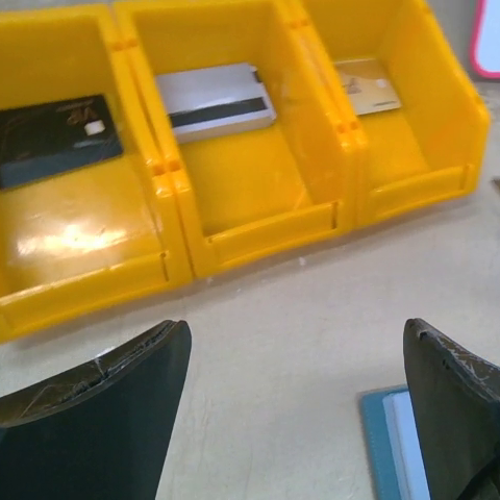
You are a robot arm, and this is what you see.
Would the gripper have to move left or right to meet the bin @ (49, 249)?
left
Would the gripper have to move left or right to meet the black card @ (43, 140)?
left
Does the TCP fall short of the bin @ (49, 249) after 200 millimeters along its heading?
no
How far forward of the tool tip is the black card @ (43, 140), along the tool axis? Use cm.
approx. 19.0 centimeters
